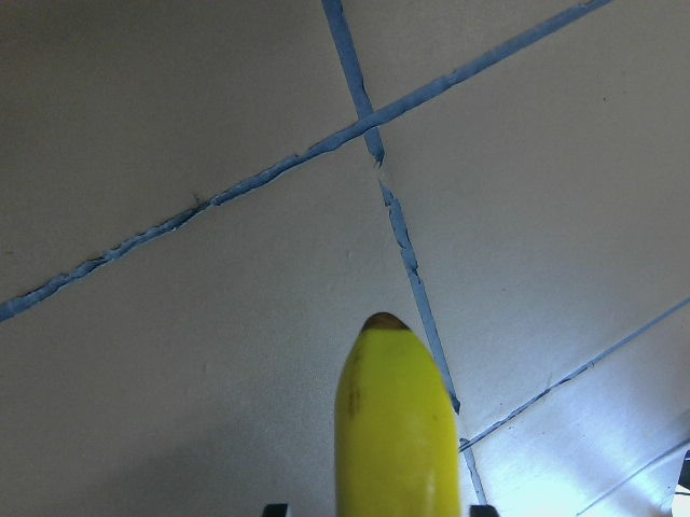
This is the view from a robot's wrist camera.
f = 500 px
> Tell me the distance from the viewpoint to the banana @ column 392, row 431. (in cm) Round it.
Approx. 14 centimeters
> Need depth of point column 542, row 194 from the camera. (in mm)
Approx. 399 millimeters
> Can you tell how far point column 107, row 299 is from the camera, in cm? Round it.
Approx. 29 centimeters
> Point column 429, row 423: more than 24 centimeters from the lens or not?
Nope
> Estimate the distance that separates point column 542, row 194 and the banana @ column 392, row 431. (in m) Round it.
Approx. 0.32 meters
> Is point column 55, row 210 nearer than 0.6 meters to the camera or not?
Yep
